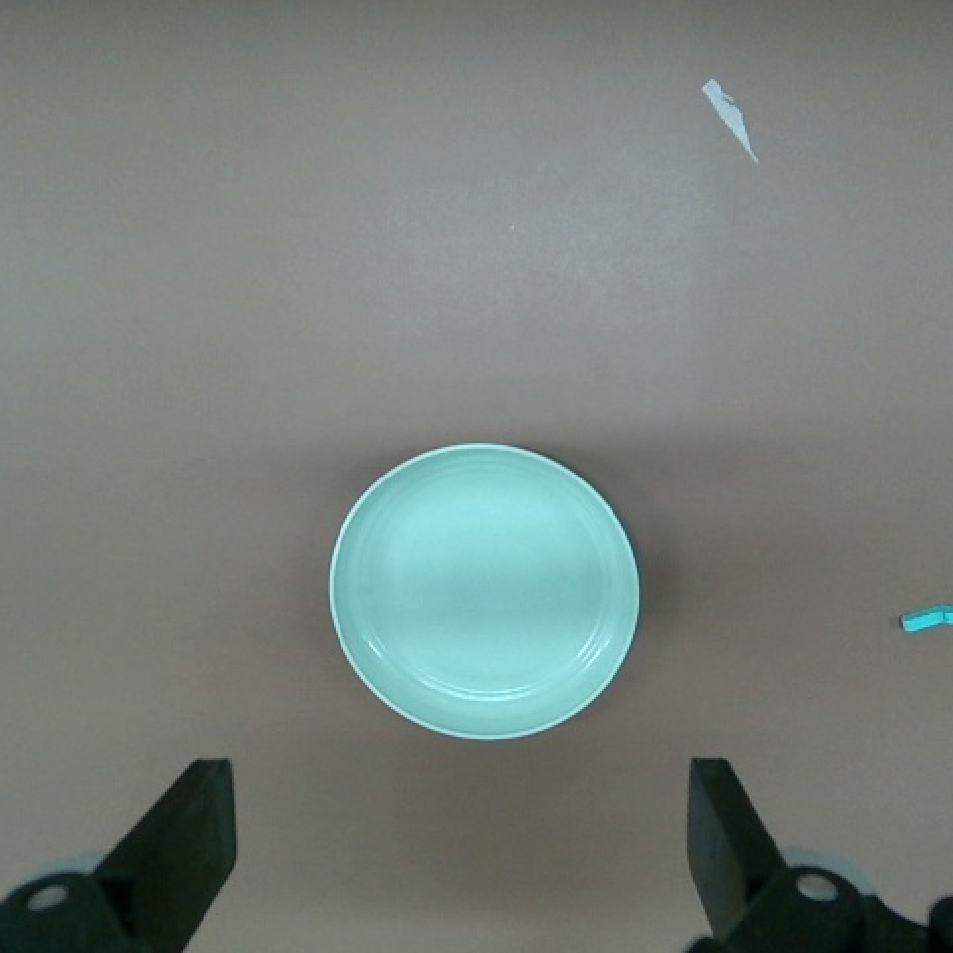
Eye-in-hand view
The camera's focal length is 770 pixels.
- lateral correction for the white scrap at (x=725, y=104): right
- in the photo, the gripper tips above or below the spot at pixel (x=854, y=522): below
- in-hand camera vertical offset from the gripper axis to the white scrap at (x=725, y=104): 10.3 inches up
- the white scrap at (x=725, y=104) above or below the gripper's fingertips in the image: above
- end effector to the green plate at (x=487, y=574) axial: 13.6 inches
